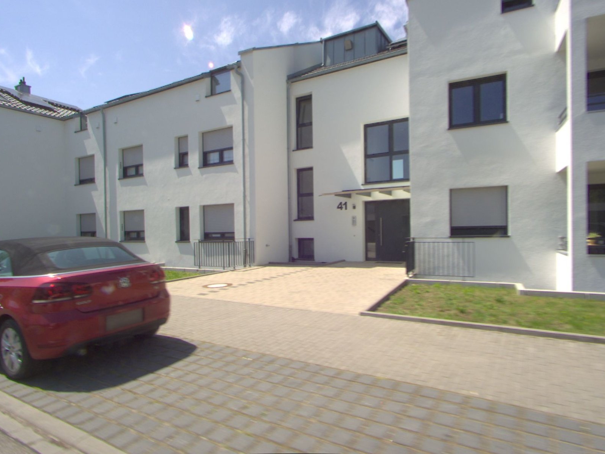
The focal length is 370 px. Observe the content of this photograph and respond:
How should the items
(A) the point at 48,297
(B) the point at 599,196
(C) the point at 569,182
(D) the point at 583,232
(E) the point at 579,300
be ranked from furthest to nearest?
(B) the point at 599,196
(C) the point at 569,182
(D) the point at 583,232
(E) the point at 579,300
(A) the point at 48,297

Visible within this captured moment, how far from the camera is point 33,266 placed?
13.1 ft

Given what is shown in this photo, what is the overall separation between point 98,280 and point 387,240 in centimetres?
1131

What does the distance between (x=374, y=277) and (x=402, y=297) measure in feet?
8.17

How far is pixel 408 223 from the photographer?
11.9 m

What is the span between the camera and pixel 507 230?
10.0 meters

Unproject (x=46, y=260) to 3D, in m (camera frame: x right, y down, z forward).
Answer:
(-2.80, 0.35, 4.00)

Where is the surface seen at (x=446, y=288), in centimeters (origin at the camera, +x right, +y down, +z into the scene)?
(337, 137, 874)

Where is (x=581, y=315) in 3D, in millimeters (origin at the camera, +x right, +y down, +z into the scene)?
(4370, 1333, 5889)

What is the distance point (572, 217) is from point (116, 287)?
345 inches

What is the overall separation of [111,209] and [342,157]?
1152cm

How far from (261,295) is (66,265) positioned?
432 cm

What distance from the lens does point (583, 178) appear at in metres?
7.91

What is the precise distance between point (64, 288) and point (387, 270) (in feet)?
30.8

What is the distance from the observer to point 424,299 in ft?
24.0

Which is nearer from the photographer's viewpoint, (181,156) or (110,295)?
(110,295)

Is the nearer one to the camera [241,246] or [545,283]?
[545,283]

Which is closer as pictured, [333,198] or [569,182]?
[569,182]

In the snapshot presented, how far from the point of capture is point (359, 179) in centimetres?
1419

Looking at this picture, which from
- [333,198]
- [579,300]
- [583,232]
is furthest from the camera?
[333,198]

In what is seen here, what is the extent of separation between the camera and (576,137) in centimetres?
798

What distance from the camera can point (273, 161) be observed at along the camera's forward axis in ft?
48.0

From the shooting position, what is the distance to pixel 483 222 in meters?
10.3
